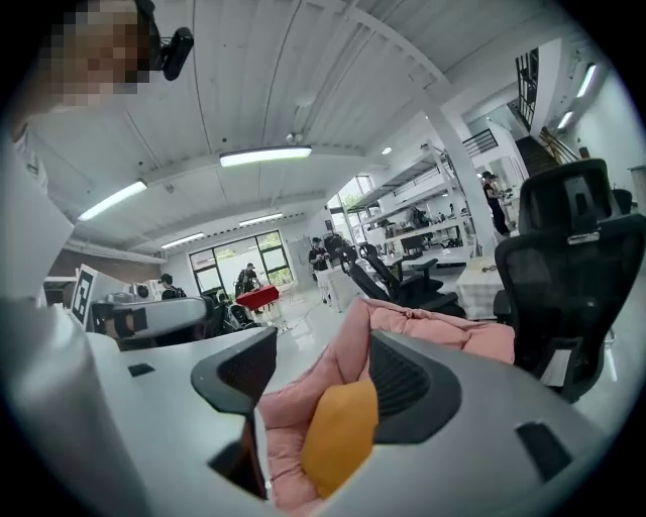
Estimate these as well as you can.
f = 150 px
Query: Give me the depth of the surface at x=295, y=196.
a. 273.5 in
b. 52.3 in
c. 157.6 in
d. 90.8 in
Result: c.
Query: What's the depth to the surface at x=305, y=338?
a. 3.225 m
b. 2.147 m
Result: b.
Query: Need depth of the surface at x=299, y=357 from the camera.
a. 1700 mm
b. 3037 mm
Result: a.
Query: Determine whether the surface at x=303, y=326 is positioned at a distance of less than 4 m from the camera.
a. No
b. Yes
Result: b.
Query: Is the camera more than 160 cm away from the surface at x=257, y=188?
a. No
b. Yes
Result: b.
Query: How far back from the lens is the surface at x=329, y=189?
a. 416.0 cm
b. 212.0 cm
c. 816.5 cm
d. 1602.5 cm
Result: a.
